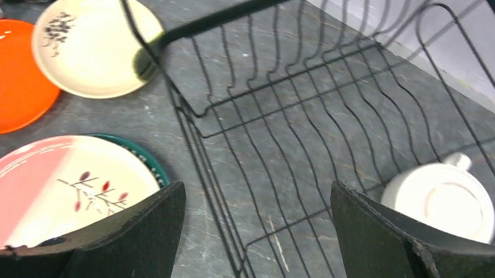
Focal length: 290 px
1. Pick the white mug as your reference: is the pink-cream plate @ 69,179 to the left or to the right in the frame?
left
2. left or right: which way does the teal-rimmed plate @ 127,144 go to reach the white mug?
right
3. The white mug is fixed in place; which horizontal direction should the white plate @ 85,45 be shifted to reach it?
right
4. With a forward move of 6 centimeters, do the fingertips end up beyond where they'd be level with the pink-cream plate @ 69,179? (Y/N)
N
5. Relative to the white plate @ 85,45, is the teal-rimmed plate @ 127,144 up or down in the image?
down
